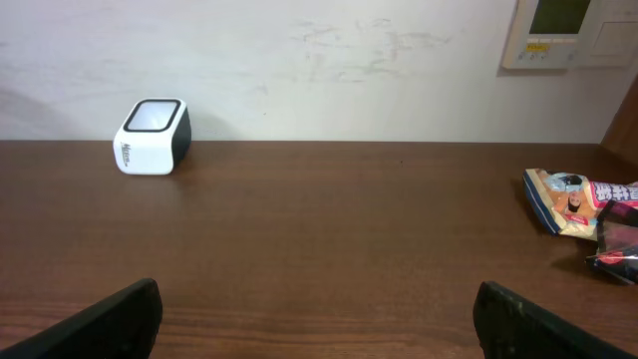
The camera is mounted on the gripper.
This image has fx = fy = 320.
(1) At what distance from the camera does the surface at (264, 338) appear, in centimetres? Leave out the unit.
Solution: 26.7
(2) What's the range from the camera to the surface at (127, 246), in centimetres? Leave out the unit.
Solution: 36.4
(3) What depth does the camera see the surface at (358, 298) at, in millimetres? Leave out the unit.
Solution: 304
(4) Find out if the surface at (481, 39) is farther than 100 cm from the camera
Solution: no
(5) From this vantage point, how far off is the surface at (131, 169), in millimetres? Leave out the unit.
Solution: 498
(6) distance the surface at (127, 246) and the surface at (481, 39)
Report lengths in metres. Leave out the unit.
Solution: 0.621
